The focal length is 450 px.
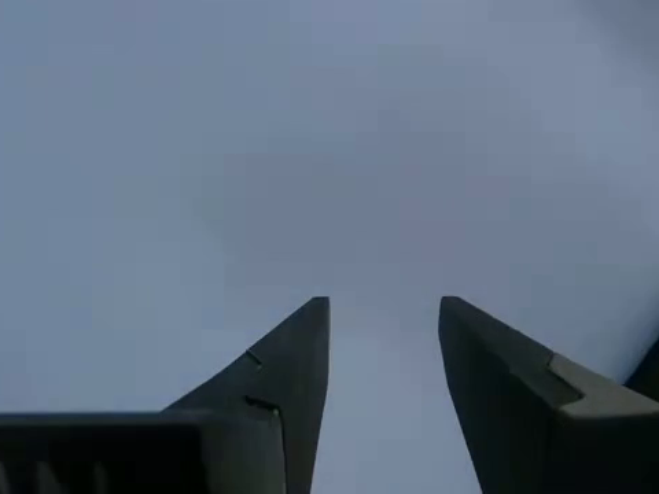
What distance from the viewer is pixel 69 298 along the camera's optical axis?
20.9cm

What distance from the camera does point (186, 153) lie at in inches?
7.79

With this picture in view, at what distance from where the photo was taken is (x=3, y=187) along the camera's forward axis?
0.665 ft

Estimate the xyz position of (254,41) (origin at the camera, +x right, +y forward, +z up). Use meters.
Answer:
(-0.031, 0.191, 0.087)

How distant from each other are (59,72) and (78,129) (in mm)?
25

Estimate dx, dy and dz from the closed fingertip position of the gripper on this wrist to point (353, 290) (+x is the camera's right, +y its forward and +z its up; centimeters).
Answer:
(-0.6, 9.6, -0.1)

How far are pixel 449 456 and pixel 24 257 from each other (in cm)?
21.8

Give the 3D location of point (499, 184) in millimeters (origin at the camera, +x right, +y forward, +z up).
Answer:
(76, 195, 28)

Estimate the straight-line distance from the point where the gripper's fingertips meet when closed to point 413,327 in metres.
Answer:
0.10

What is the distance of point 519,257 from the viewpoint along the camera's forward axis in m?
0.20

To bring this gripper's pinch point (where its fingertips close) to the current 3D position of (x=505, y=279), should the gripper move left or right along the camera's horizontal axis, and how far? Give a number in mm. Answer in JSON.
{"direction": "right", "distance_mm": 64}

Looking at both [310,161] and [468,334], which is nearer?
[468,334]

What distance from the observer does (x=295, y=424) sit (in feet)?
0.22

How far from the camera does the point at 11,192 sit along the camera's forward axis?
0.666 ft

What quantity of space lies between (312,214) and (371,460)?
0.12 meters

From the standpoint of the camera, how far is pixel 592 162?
192 millimetres

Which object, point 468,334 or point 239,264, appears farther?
point 239,264

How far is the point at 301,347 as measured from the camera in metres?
0.08

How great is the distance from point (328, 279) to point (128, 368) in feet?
0.34

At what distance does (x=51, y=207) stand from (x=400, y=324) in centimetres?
16.4

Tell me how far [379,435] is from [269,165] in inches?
5.39

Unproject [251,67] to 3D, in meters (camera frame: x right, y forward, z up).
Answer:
(-0.033, 0.192, 0.076)

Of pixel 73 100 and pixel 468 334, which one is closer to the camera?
pixel 468 334

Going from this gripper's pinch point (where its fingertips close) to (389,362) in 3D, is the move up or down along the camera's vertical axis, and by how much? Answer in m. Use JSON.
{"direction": "down", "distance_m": 0.035}

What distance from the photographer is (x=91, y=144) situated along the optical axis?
199 millimetres
